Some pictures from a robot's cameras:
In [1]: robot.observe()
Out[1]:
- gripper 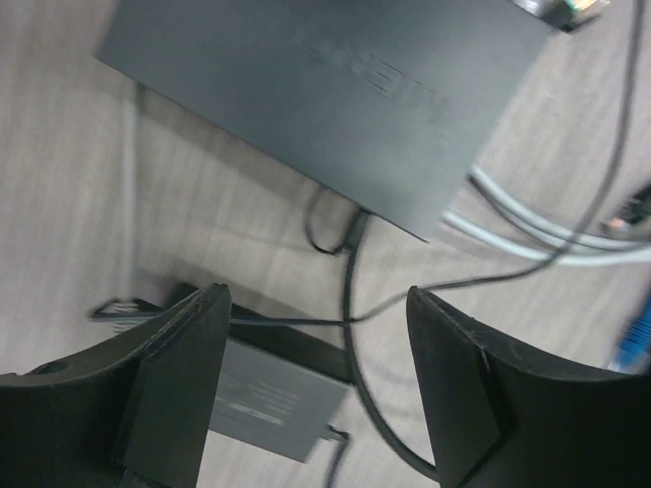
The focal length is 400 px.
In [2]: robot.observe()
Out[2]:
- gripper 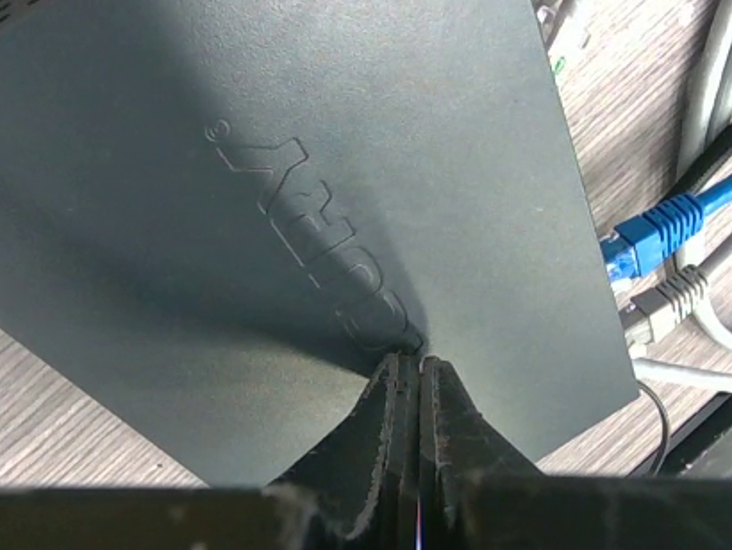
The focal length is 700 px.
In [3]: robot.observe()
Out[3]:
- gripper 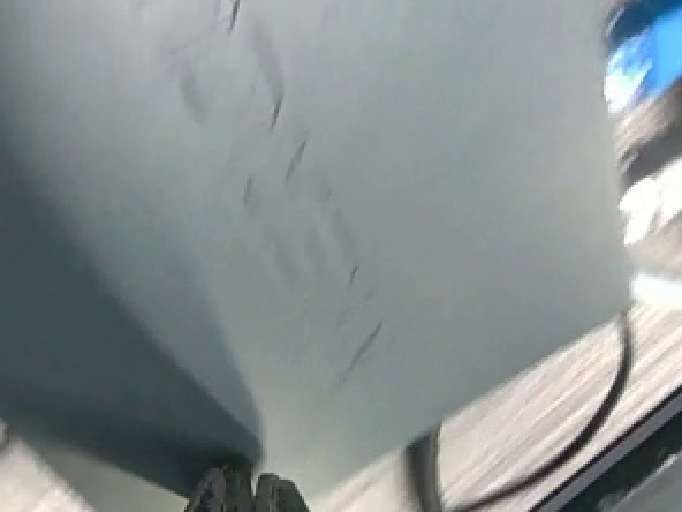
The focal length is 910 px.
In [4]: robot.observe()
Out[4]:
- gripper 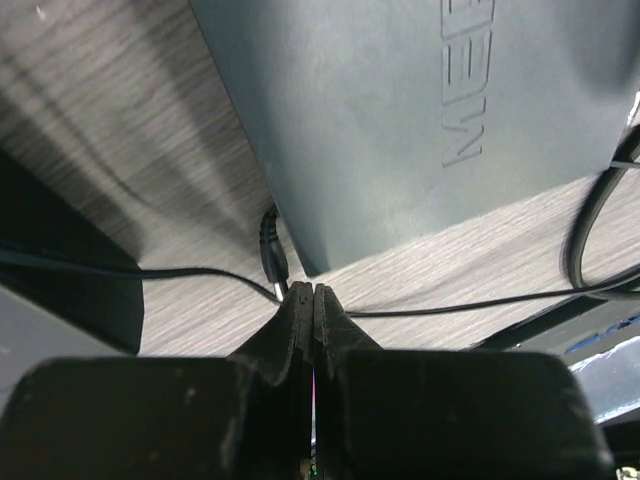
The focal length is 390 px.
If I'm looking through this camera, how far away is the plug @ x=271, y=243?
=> roughly 13.2 centimetres
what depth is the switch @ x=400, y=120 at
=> roughly 8.0 centimetres
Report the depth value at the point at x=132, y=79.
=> roughly 9.2 centimetres
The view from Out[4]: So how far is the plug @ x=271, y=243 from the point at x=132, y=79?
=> roughly 6.3 centimetres
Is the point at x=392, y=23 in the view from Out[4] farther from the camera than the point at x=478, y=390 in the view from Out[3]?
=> no
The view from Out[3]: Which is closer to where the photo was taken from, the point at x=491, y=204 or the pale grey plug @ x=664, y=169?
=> the point at x=491, y=204
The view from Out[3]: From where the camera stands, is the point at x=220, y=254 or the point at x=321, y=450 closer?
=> the point at x=220, y=254
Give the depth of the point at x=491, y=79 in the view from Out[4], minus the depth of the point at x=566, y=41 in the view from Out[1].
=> -12.1 centimetres
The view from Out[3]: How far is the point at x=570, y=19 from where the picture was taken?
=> roughly 12.6 centimetres
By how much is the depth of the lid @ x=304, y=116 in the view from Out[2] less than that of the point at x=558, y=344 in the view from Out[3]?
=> 5.6 centimetres
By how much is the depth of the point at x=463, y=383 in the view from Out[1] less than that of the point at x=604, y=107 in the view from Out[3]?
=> 4.6 centimetres
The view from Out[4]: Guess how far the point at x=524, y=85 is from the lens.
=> roughly 8.3 centimetres
